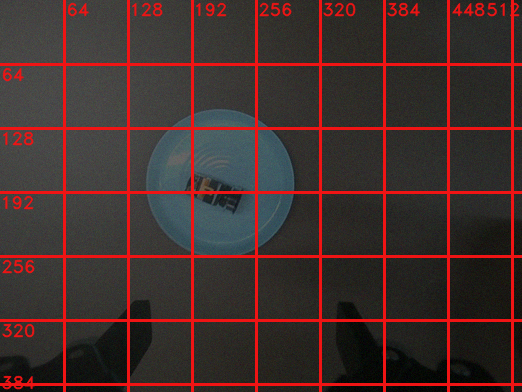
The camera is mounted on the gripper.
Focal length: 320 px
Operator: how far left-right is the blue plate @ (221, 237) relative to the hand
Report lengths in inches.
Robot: left by 2 inches
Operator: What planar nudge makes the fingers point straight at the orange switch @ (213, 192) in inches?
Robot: left by 2 inches and up by 2 inches
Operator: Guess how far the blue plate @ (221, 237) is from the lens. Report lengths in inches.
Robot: 16 inches
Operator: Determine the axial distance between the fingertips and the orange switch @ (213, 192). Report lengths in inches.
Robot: 9 inches
